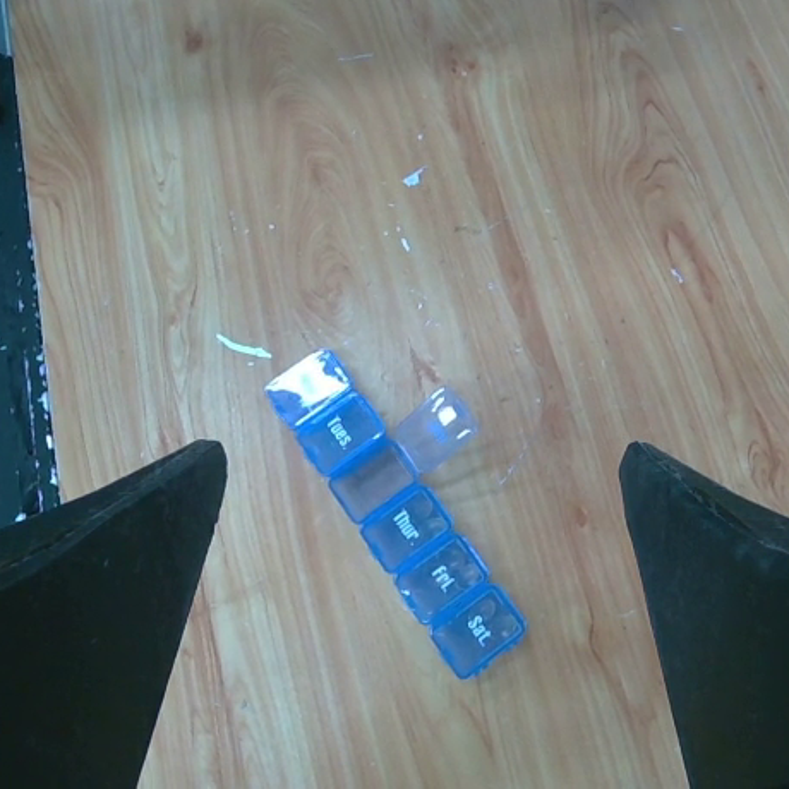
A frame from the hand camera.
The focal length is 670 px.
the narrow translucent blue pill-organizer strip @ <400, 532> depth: 0.317 m.
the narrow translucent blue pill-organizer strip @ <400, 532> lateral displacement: Left 0.017 m.
